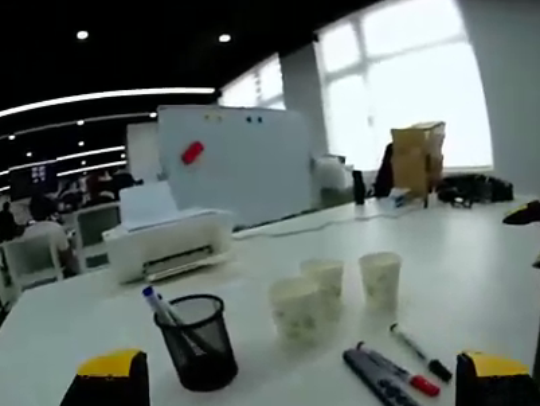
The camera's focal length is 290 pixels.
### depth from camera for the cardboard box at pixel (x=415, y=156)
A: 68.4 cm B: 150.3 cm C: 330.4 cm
B: 150.3 cm

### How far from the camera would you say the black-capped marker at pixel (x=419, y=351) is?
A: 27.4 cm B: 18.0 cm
A: 27.4 cm

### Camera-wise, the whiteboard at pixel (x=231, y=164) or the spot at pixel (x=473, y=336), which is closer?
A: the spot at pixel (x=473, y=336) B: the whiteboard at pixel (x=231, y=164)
A: the spot at pixel (x=473, y=336)

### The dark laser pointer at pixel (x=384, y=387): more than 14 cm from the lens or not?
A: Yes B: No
A: Yes

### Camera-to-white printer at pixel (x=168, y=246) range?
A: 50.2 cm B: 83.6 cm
B: 83.6 cm

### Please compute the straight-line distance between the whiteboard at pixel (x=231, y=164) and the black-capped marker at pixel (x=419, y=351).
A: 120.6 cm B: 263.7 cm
A: 120.6 cm

